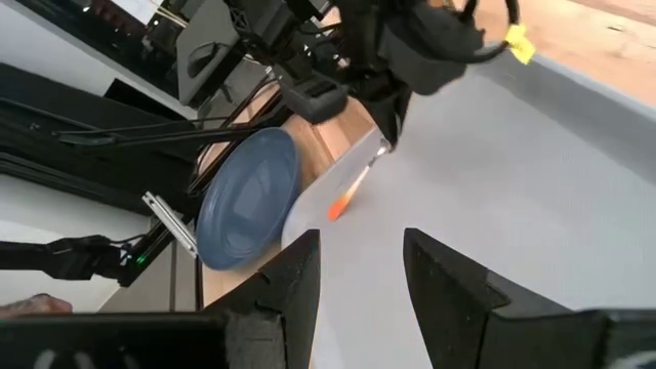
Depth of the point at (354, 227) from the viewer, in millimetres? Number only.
399
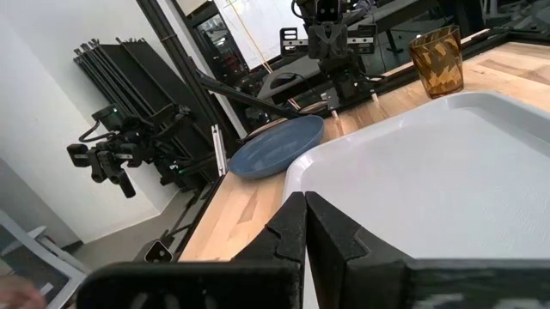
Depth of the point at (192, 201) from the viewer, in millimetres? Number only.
3173
